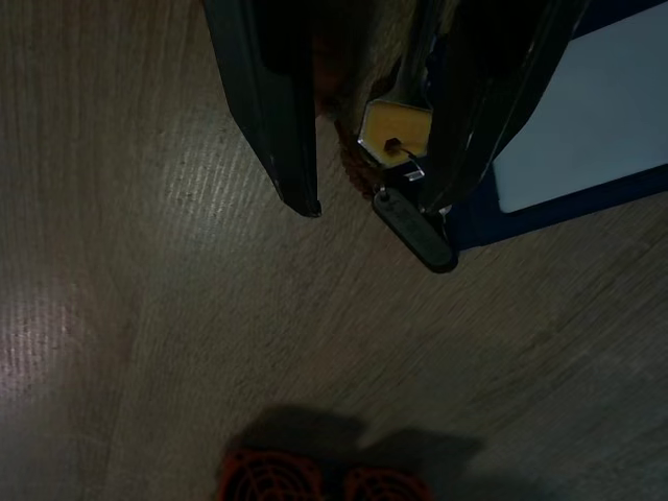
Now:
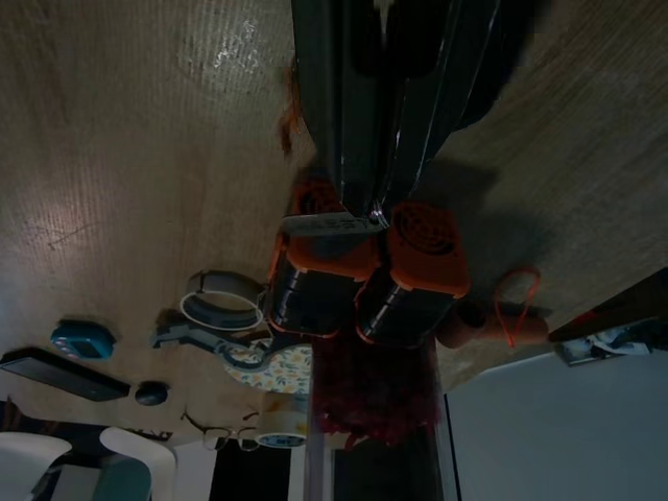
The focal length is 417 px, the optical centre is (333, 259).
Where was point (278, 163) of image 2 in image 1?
[203, 430]
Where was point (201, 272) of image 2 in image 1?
out of view
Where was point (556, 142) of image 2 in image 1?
[553, 415]
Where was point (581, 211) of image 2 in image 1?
[589, 476]
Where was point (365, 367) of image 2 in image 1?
out of view
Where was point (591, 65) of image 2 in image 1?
[589, 349]
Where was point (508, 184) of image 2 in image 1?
[497, 452]
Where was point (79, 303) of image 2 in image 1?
out of view
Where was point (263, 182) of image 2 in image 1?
[185, 446]
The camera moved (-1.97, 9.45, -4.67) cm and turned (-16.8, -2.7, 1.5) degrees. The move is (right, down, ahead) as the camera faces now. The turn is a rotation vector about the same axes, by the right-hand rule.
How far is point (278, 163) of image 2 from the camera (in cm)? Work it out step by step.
In image 1: (203, 430)
Lens distortion: small
Without the rotation = (203, 430) rotated by (16.8, 2.7, -1.5) degrees = (235, 301)
Shift in y = 301 − 163 = 138 px
Pixels from centre = 301 − 259 = 42 px
Depth = (focal length × move down − pixels from centre × move ahead) ÷ shift = (417 × 9.45 − 42 × (-4.67)) ÷ 138 = (3940.65 − (-196.14)) ÷ 138 = 4136.79 ÷ 138 = 30.0 cm
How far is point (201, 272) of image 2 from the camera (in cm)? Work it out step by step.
In image 1: out of view, so can't triangulate
Estimated depth ≈ 40.7 cm
